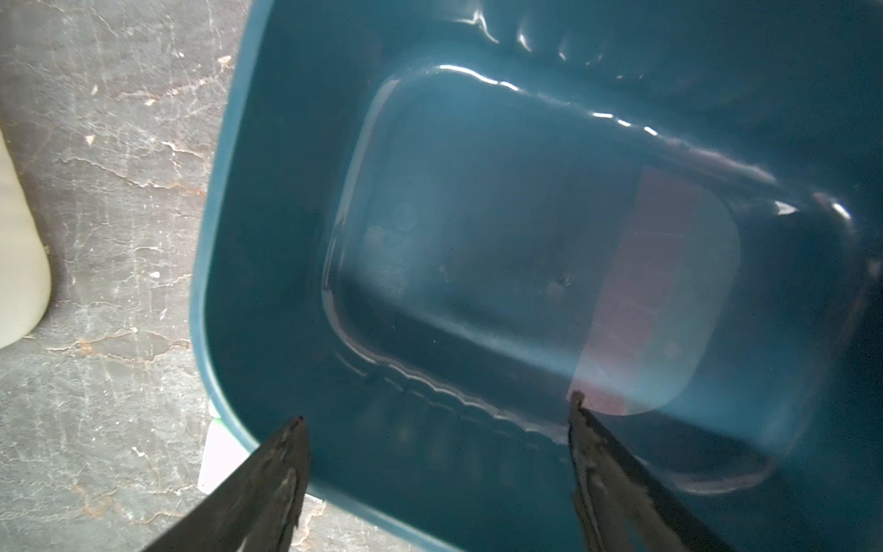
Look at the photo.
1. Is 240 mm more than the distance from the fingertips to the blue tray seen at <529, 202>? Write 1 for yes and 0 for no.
1
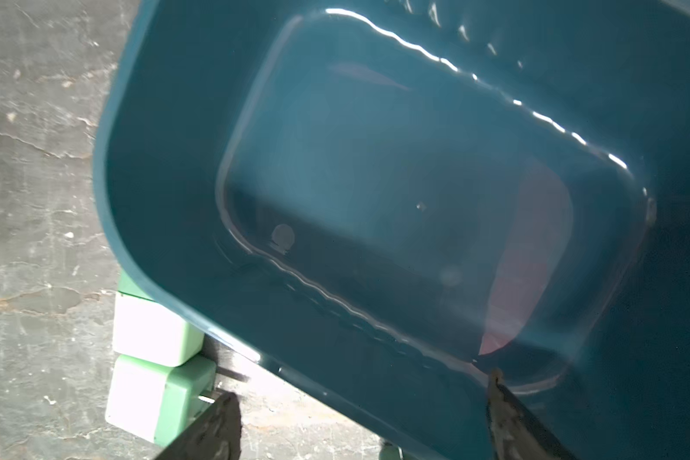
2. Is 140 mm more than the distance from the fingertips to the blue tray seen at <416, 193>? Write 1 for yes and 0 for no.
1
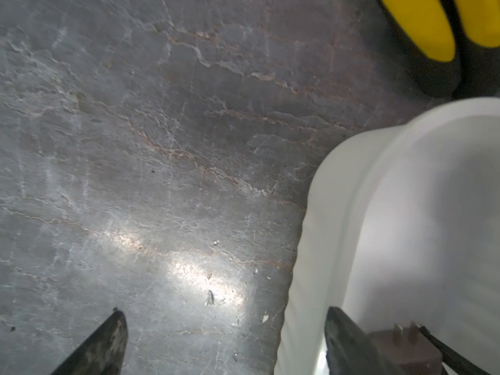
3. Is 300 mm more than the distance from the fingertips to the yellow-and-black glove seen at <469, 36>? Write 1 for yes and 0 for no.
1
